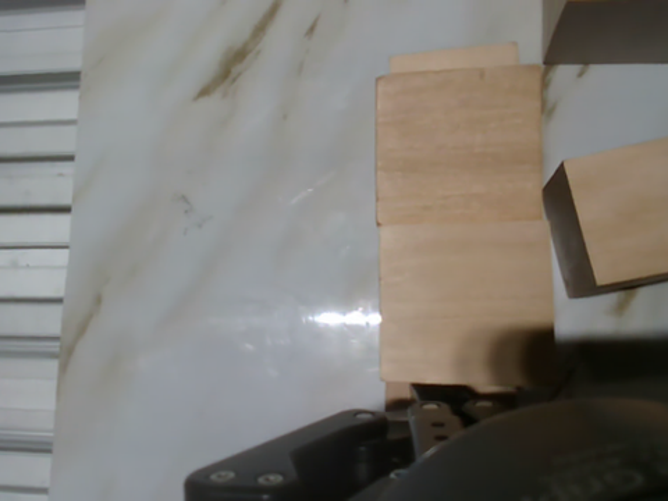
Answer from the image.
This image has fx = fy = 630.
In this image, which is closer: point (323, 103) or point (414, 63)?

Point (414, 63).

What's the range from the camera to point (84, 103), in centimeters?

32.4 centimetres.

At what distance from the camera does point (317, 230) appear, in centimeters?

29.6 centimetres.

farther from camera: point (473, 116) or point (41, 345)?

Point (41, 345).

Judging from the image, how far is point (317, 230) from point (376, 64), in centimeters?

8.5 centimetres.

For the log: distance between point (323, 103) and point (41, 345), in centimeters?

18.2 centimetres.

